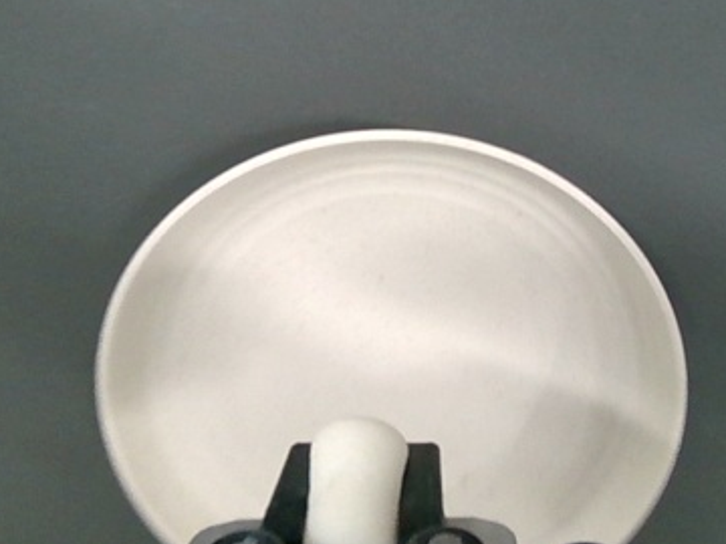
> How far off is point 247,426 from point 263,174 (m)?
That's roughly 0.102 metres.
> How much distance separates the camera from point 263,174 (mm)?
Maybe 252 millimetres.
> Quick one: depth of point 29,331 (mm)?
Roughly 303 millimetres from the viewpoint.
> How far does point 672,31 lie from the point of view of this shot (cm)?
Depth: 24.2 centimetres.
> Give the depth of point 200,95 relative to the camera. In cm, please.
Roughly 26.3 centimetres.
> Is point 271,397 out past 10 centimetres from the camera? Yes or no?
yes
